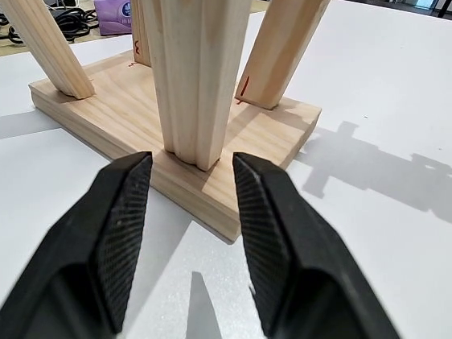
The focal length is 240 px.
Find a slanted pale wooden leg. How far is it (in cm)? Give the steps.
Position in the image: (282, 33)
Edges: (266, 11), (312, 35)
Size in the image = √((312 - 266)² + (35 - 11)²) = 52 px
True size ≈ 3.8 cm
Depth = focal length · true size / size in the image = 240 · 3.8 / 52 = 17.5 cm
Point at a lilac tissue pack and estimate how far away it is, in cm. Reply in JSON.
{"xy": [120, 10], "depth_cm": 45.1}
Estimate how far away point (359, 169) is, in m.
0.195
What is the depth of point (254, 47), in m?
0.200
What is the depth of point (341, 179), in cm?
18.7
